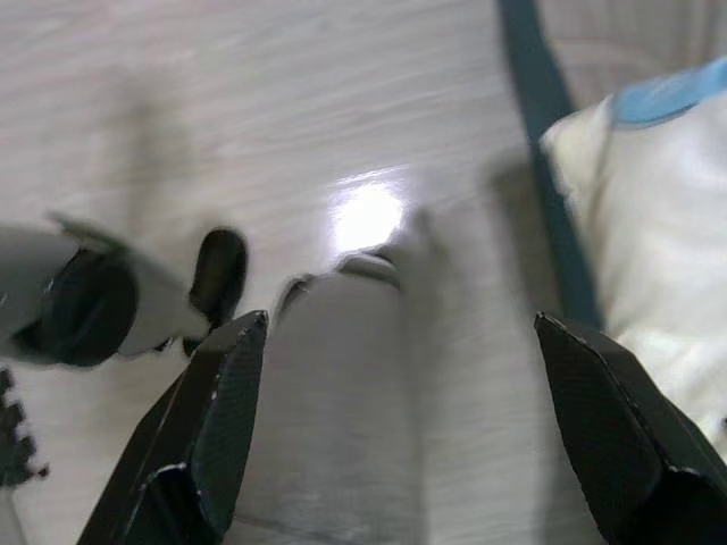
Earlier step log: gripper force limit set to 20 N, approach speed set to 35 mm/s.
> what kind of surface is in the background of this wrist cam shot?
It's a pale, wood-grain surface that looks like a floor, with a bright light reflection on it.
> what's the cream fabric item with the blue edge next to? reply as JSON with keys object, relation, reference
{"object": "cream fabric item with blue edge", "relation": "next to", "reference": "teal strip"}
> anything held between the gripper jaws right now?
Nothing, the jaws are open
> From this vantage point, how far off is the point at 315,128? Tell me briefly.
63.4 centimetres, roughly.
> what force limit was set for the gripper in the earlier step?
The gripper force limit was set to 20 N.
